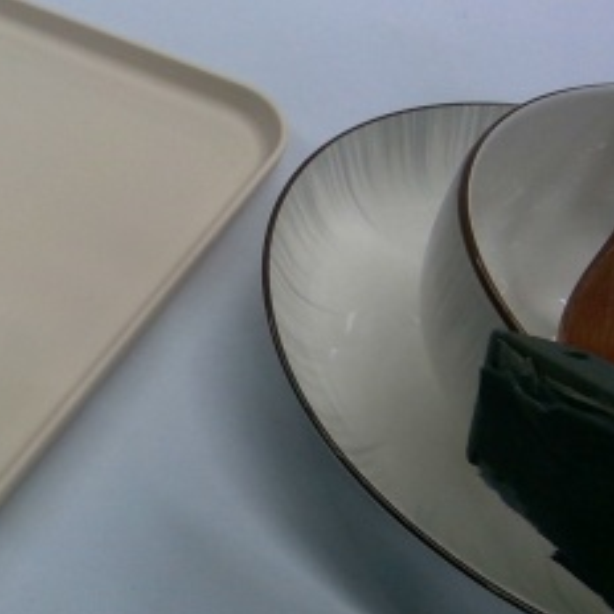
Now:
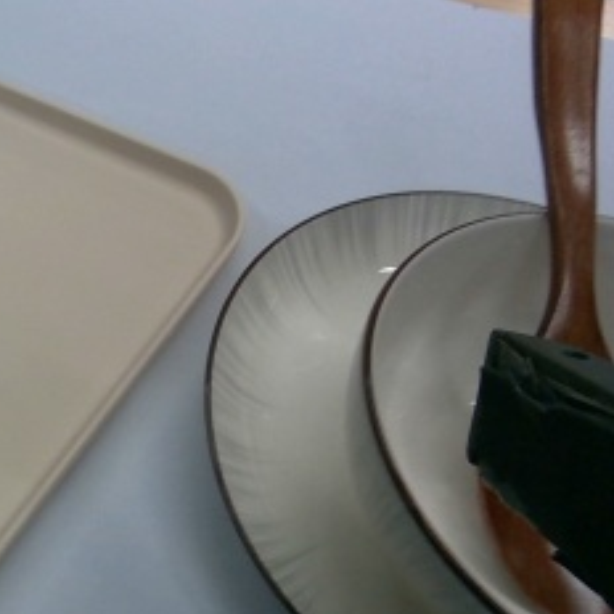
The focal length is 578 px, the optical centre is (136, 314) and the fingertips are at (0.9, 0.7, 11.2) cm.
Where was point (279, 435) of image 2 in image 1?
[338, 338]
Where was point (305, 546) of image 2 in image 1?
[377, 440]
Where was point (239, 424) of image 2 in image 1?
[301, 325]
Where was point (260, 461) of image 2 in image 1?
[324, 362]
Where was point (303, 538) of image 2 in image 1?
[375, 432]
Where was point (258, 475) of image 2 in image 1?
[322, 372]
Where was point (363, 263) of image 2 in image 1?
[412, 173]
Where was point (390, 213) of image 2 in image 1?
[442, 123]
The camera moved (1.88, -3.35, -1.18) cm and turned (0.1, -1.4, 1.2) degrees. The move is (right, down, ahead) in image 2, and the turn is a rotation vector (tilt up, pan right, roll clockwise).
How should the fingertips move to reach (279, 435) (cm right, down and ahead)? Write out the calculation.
Same point in image 1: (338, 338)
Lens distortion: small
Without the rotation = (338, 338) rotated by (-0.1, 1.4, -1.2) degrees = (354, 335)
Parallax in y = 335 - 435 = -100 px
Pixels from centre = 335 - 314 = 21 px
Depth = (focal length * move down - pixels from centre * move ahead) / parallax = (578 * (-3.35) - 21 * (-1.18)) / (-100) = (-1936.3 - (-24.78)) / (-100) = -1911.52 / (-100) = 19.1 cm
Right of the camera = (x - centre x) * depth / focal length = (279 - 136) * 19.1 / 578 = 4.7 cm
Down from the camera = (y - centre y) * depth / focal length = (435 - 314) * 19.1 / 578 = 4.0 cm
Offset = (right, down, depth) - fingertips = (4.7, 4.0, 19.1) - (0.9, 0.7, 11.2) = (3.8, 3.3, 7.9) cm
Between the fingers? no
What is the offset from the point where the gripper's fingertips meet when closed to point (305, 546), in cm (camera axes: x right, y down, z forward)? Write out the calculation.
Same point in image 1: (377, 440)
Lens distortion: small
Without the rotation = (377, 440) rotated by (-0.1, 1.4, -1.2) degrees = (396, 437)
Parallax in y = 437 - 546 = -109 px
Pixels from centre = 437 - 314 = 123 px
Depth = (focal length * move down - pixels from centre * move ahead) / parallax = (578 * (-3.35) - 123 * (-1.18)) / (-109) = (-1936.3 - (-145.14)) / (-109) = -1791.16 / (-109) = 16.4 cm
Right of the camera = (x - centre x) * depth / focal length = (305 - 136) * 16.4 / 578 = 4.8 cm
Down from the camera = (y - centre y) * depth / focal length = (546 - 314) * 16.4 / 578 = 6.6 cm
Offset = (right, down, depth) - fingertips = (4.8, 6.6, 16.4) - (0.9, 0.7, 11.2) = (3.9, 5.9, 5.2) cm
Between the fingers? no
